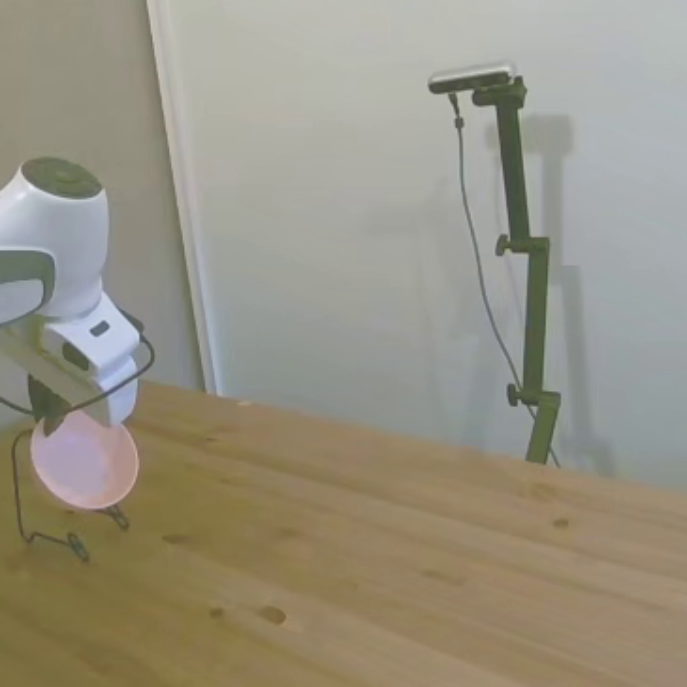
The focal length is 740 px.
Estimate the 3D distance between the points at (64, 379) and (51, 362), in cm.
2.2
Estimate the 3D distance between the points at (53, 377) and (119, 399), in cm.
8.5
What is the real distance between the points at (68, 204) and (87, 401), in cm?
22.8
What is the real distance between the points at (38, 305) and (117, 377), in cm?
11.8
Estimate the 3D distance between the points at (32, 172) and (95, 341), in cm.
17.0
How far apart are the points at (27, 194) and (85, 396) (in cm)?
23.1
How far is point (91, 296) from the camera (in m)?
0.694
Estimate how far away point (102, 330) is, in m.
0.706
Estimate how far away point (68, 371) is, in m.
0.743
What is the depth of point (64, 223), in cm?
61.9
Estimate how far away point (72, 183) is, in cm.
62.1
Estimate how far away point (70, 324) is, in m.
0.694
